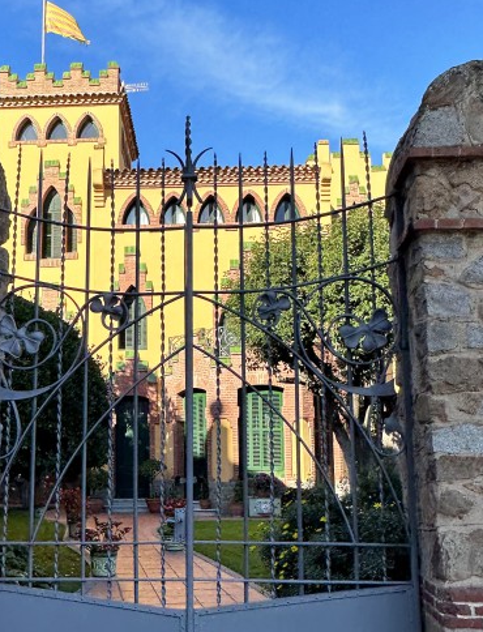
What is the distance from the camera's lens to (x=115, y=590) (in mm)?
6886

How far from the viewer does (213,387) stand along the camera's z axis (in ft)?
51.3

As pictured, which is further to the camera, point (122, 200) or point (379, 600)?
point (122, 200)

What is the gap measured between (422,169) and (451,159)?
16 centimetres

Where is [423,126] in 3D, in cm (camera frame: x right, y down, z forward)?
(101, -106, 392)

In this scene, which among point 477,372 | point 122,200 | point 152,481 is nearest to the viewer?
point 477,372

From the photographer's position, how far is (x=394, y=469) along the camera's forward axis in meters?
5.38

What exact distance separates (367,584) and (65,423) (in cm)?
846

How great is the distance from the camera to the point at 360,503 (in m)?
5.07

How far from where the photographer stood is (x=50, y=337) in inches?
401

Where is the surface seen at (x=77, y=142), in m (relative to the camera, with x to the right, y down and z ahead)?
(-5.16, -5.41, 20.89)

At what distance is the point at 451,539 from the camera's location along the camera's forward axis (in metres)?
3.43

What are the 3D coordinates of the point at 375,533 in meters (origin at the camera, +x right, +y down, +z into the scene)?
(0.86, 1.41, 4.32)

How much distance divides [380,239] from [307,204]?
6.70 metres

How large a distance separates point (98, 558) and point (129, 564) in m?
2.28

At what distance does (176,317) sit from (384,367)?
13014mm

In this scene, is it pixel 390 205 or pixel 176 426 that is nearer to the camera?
pixel 390 205

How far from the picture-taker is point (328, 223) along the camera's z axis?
56.8 ft

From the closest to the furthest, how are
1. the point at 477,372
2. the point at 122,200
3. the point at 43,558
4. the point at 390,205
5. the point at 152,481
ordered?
the point at 477,372 → the point at 390,205 → the point at 43,558 → the point at 152,481 → the point at 122,200

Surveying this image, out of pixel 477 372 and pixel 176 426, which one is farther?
pixel 176 426

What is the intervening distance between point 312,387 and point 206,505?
5.11 m

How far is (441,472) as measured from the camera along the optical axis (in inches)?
138

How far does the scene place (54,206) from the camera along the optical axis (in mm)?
18306
